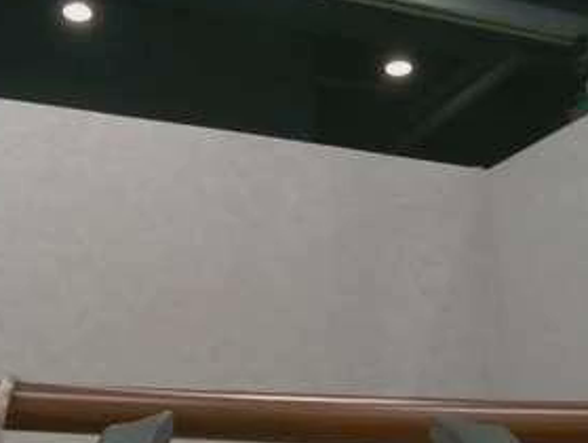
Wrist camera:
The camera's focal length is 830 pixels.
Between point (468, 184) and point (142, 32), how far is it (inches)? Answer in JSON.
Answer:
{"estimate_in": 153.8}
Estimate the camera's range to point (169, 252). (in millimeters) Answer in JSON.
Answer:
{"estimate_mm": 2125}
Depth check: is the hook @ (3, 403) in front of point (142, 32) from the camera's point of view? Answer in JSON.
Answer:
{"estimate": true}
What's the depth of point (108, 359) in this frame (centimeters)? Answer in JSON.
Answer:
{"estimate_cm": 201.0}
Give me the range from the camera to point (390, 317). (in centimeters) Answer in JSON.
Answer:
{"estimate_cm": 228.7}
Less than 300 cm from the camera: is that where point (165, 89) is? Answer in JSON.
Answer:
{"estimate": false}
